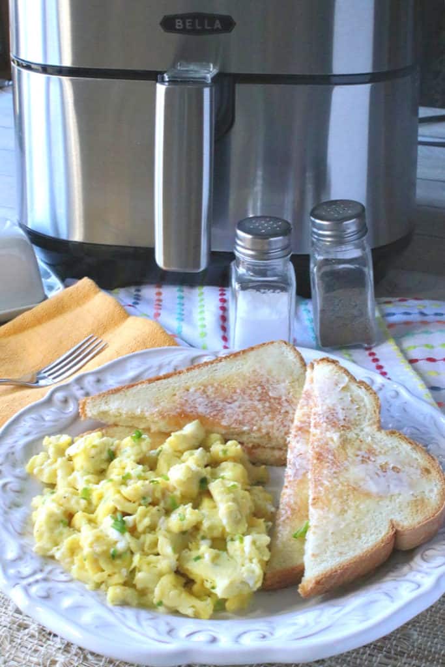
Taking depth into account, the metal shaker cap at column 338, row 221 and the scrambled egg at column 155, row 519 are 27.6 centimeters apart.
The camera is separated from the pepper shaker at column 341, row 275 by 87.8 centimeters.
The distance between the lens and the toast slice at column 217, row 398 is 76.8 centimeters.
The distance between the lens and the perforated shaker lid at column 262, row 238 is 83.5 centimeters.
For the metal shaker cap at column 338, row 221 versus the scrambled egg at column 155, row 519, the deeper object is the metal shaker cap.
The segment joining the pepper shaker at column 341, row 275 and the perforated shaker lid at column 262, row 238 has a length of 7.3 centimeters.
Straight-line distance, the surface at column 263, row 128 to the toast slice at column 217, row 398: 20.6 centimeters.
